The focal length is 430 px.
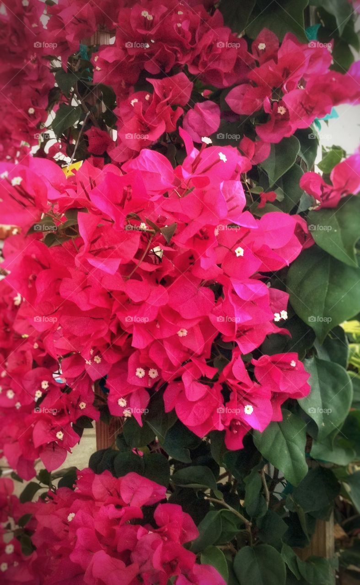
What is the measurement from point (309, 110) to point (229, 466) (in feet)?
1.76

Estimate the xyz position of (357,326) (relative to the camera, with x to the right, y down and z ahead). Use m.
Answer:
(0.26, 0.05, 0.64)

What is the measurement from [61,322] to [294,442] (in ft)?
1.18

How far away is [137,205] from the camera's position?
20.6 inches

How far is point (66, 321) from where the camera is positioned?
548 mm

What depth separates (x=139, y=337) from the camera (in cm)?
53

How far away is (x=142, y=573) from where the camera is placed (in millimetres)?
556

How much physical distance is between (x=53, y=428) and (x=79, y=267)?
0.84 ft

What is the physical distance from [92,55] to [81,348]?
0.48m

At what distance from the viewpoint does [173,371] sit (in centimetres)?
57

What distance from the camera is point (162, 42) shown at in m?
0.64

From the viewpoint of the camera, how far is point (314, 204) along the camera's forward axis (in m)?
0.63

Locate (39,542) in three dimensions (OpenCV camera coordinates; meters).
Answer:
(-0.21, 0.37, 0.62)

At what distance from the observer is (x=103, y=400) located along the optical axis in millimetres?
683

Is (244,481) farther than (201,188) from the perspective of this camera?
Yes

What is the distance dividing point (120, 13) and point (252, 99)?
0.24 metres

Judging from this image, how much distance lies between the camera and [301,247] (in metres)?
0.60

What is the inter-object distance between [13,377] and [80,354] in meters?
0.11

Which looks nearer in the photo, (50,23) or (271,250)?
(271,250)

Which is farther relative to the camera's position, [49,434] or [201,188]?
[49,434]

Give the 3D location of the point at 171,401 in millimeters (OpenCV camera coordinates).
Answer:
(-11, 148, 585)
